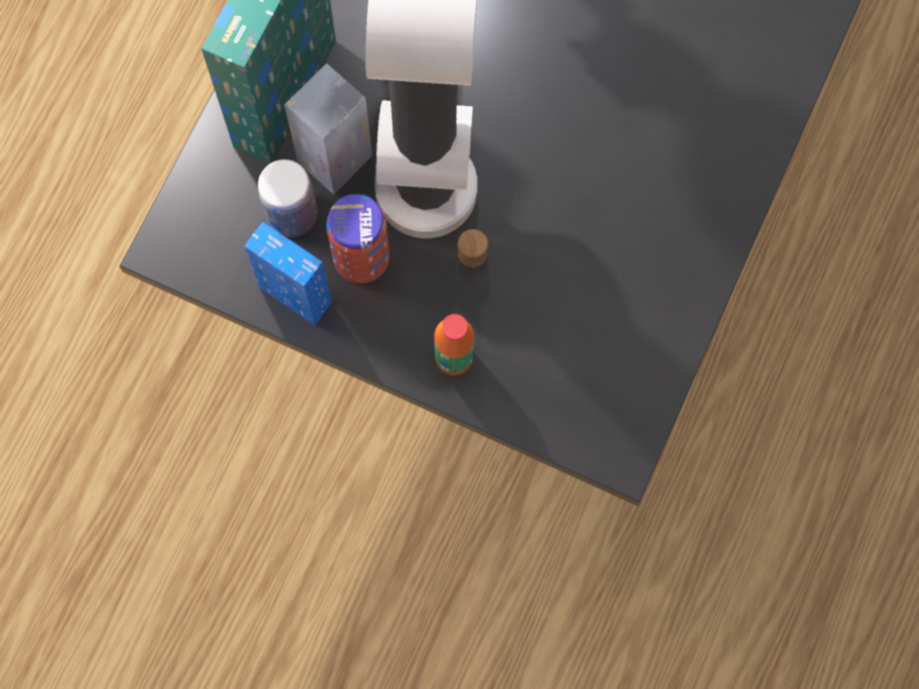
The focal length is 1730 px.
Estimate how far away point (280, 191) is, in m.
2.143
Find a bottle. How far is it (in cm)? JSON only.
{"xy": [454, 344], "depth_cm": 209.0}
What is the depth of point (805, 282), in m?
3.109
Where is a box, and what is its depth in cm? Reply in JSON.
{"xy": [265, 65], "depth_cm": 205.3}
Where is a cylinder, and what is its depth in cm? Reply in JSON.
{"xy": [472, 248], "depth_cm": 220.5}
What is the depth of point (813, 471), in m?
3.022
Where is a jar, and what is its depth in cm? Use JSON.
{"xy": [358, 238], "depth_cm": 209.4}
